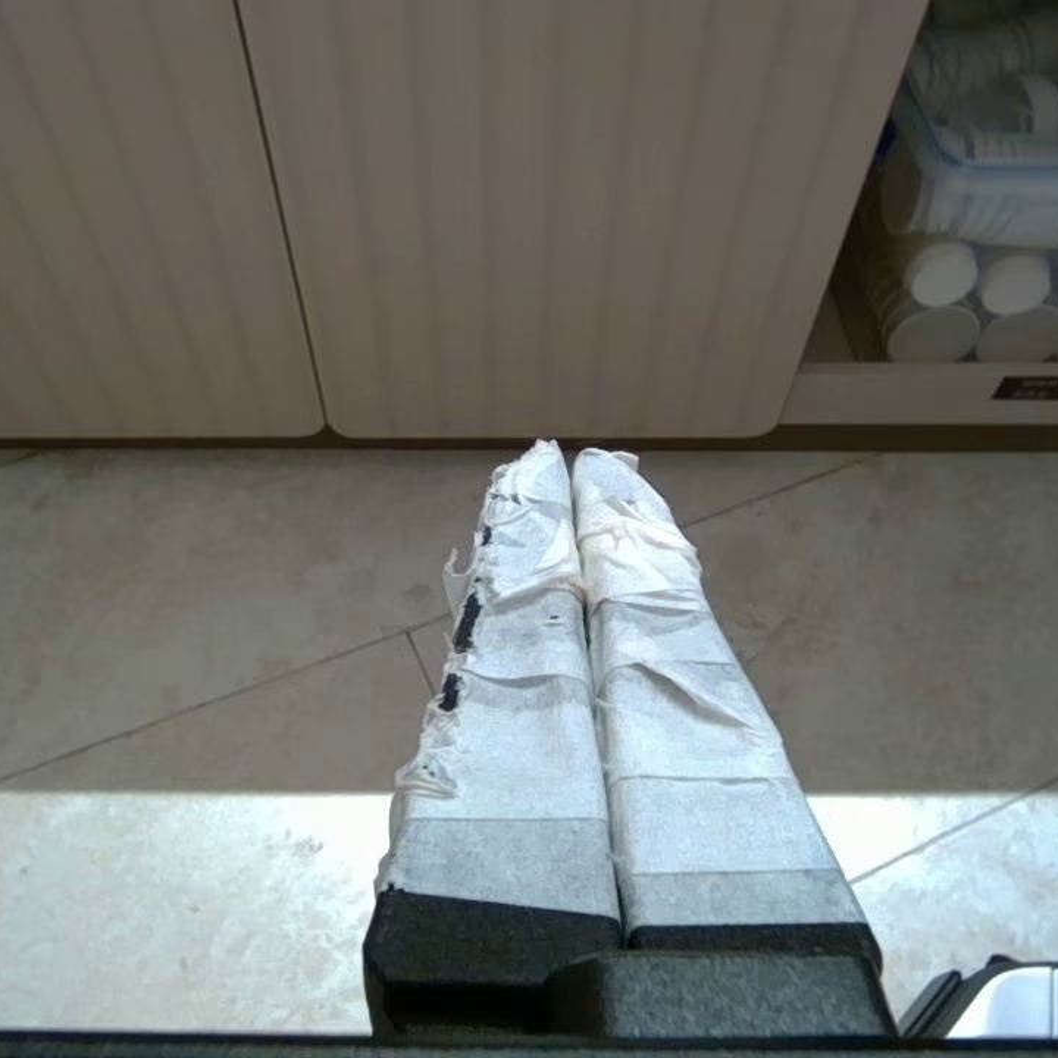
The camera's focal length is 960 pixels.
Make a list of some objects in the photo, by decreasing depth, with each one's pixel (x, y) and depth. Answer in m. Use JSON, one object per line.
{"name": "white paper cup", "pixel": [911, 332], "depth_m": 0.896}
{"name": "white paper cup", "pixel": [1011, 281], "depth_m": 0.846}
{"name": "white paper cup", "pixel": [936, 271], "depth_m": 0.838}
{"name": "white paper cup", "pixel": [904, 194], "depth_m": 0.815}
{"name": "beige wooden cabinet", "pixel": [519, 218], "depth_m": 0.720}

